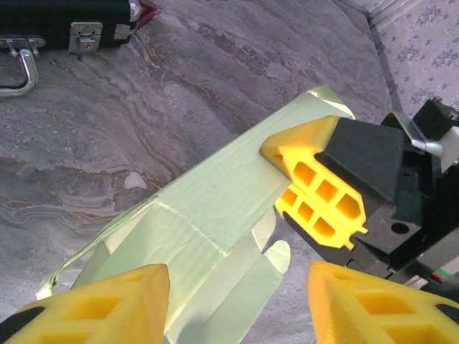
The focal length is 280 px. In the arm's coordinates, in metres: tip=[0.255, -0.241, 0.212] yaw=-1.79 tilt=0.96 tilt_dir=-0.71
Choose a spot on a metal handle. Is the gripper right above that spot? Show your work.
Metal handle: pixel (27, 61)
Where the gripper would land: (216, 278)
Gap right in the picture ≈ -0.099 m
Gap up in the picture ≈ 0.169 m
Picture right, in the arm's axes = (cos(yaw), sin(yaw)) = (cos(-1.79), sin(-1.79)) = (-0.217, -0.976)
Picture up, in the arm's axes = (-sin(yaw), cos(yaw)) = (0.976, -0.217)
Move = gap right × picture right + gap up × picture up = -0.099 × (-0.217, -0.976) + 0.169 × (0.976, -0.217) = (0.186, 0.060) m
Goal = tip + move = (0.255, -0.241) + (0.186, 0.060) = (0.441, -0.181) m
Distance to move = √(0.186² + 0.060²) = 0.195 m
Lined up (within 0.02 m)? 0.195 ≥ 0.02, so no
